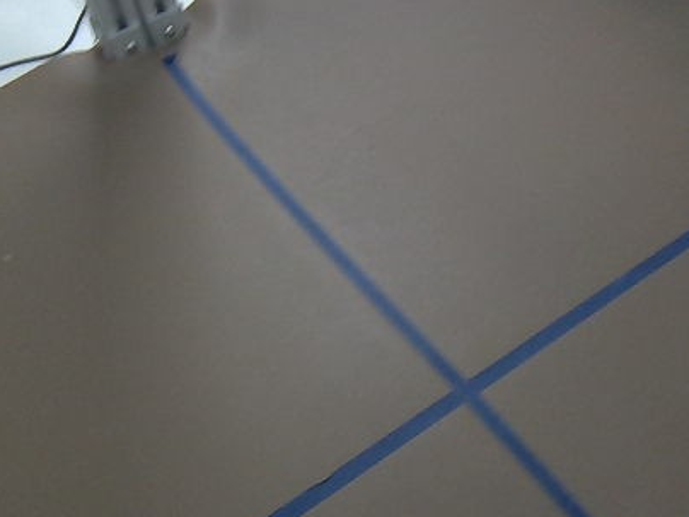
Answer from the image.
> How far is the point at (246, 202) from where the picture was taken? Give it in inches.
21.0in, roughly.
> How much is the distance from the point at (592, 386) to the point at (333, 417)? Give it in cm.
Somewhere around 14.8cm.
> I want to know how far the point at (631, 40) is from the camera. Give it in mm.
That's 613mm.
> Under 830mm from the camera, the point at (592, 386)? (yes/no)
Yes
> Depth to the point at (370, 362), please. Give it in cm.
The point at (370, 362) sits about 45.9cm away.
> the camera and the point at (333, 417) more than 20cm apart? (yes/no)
Yes
